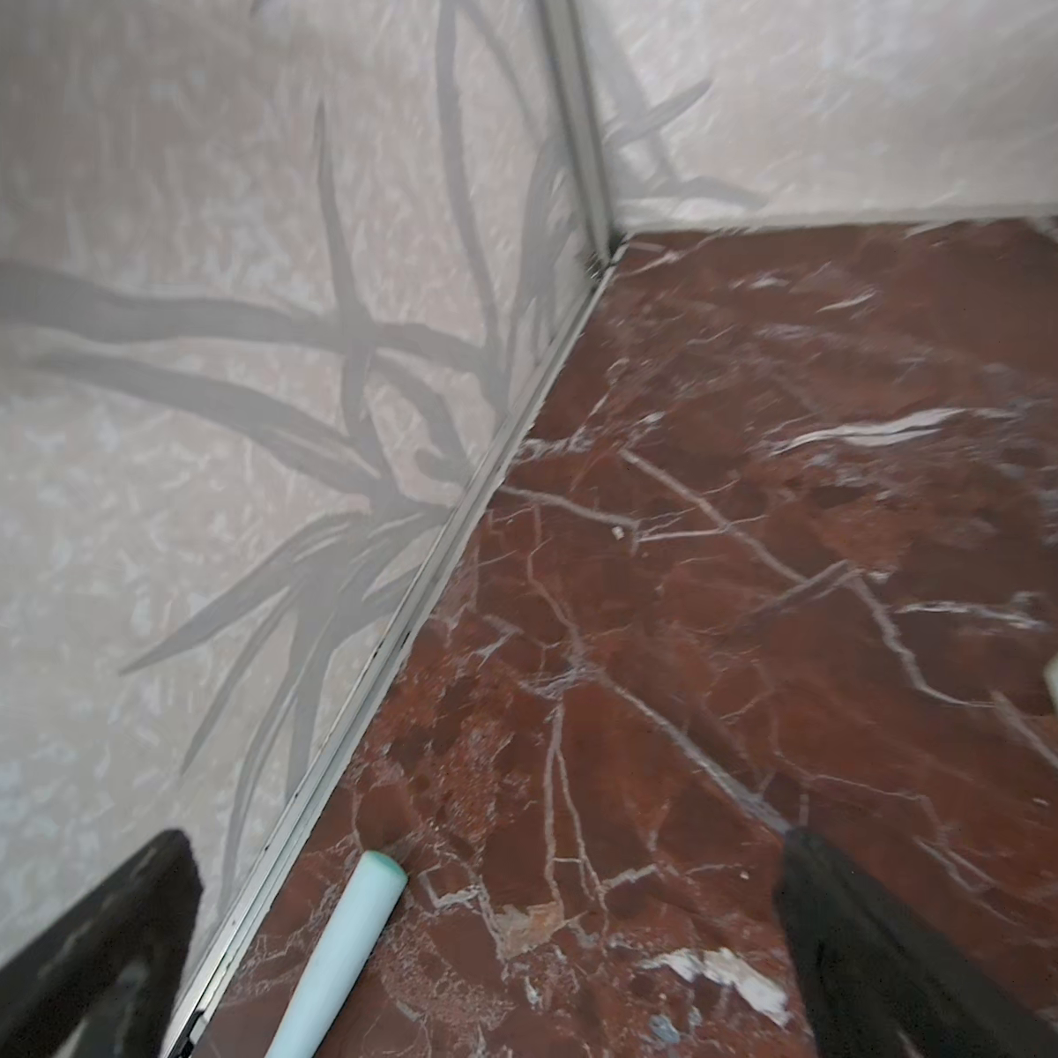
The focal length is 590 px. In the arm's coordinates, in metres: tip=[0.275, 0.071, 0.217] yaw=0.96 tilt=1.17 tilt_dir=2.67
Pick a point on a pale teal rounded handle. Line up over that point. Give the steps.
Pale teal rounded handle: at (348, 953)
Spot straight below the gripper: (637, 973)
Error right in the image ≈ -0.131 m
Error up in the image ≈ 0.011 m
Image right, in the arm's axes = (cos(yaw), sin(yaw)) = (cos(0.96), sin(0.96)) = (0.574, 0.819)
Image up, in the arm's axes = (-sin(yaw), cos(yaw)) = (-0.819, 0.574)
Move = error right * image right + error up * image up = -0.131 * (0.574, 0.819) + 0.011 * (-0.819, 0.574) = (-0.084, -0.101) m
Target = tip + move = (0.275, 0.071) + (-0.084, -0.101) = (0.191, -0.030) m
Length of the move = sqrt((-0.084)^2 + (-0.101)^2) = 0.131 m
Already lined up (within 0.02 m)? 0.131 >= 0.02, so no
